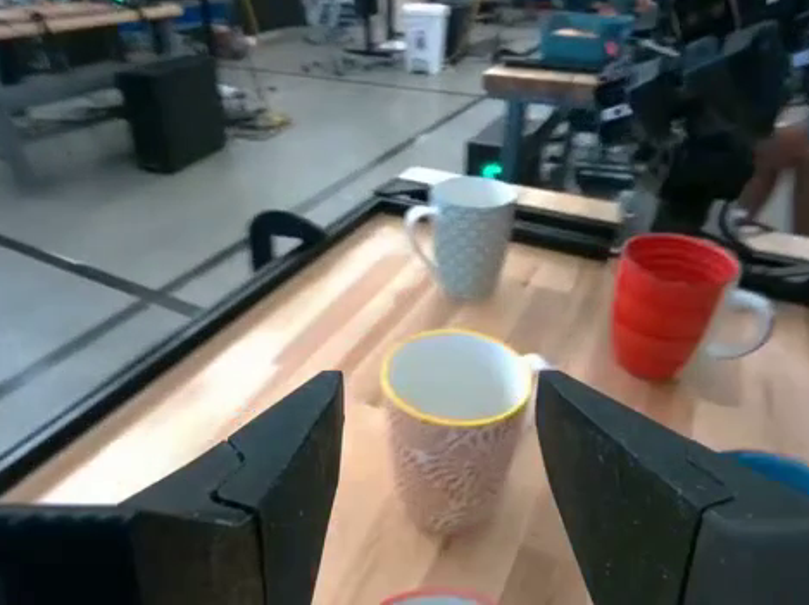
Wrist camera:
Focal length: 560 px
Question: Looking at this photo, which side of the patterned mug @ (456, 374) holds the white handle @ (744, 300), left or right?
Answer: Right.

Question: After turning this image a quarter turn counterclockwise, is the white handle below or above the patterned mug @ (456, 374)?
Answer: Above.

